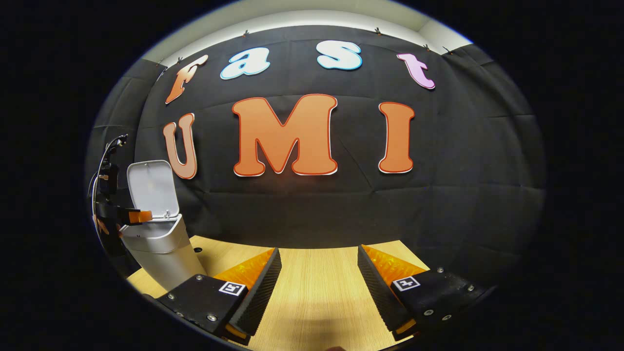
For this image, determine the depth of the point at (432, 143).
Somewhere near 489 millimetres.
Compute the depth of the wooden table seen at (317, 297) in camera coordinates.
337 millimetres, roughly.
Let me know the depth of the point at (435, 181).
528 millimetres from the camera.
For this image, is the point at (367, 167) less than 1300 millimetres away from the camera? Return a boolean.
true
